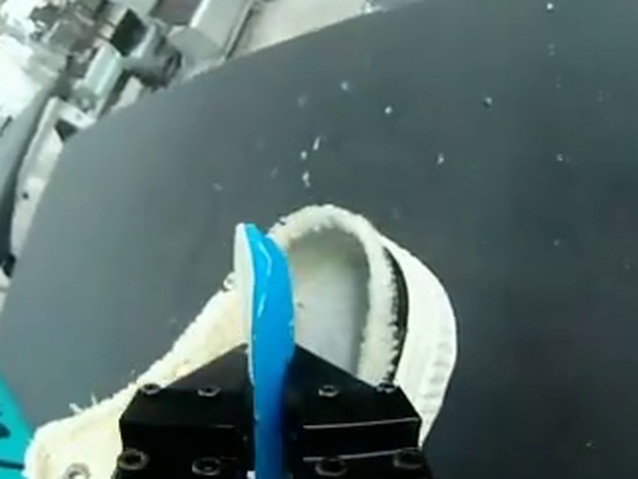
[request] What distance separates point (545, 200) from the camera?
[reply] Around 142 mm.
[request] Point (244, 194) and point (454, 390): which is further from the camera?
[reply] I'd go with point (244, 194).
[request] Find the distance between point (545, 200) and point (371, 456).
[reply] approx 115 mm
